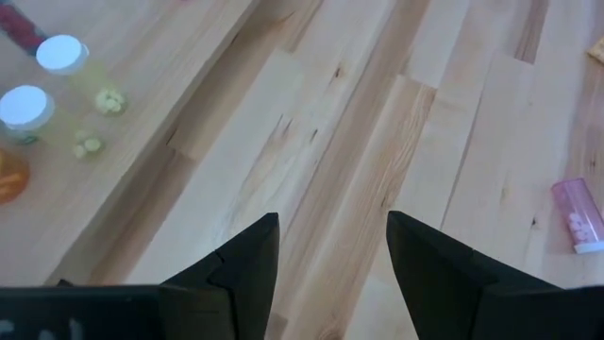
**Along the approach axis only, how far from the fingertips to the white cap near <61, 53>?**
10.7 cm

**What distance lies between the pink bottle and the tips of the gripper?**
29.1 cm

**In the eye-in-hand camera, how far vertically is the white cap near <61, 53> from the gripper's approach line?**
6.1 cm up

**Check whether the white cap near <61, 53> lies right of the TCP.**
no

